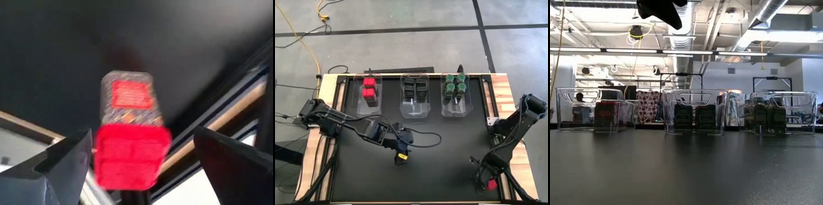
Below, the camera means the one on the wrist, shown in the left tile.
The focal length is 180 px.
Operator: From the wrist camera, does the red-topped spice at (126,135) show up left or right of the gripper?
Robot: Left.
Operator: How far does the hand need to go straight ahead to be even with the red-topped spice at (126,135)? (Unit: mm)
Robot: 9 millimetres.
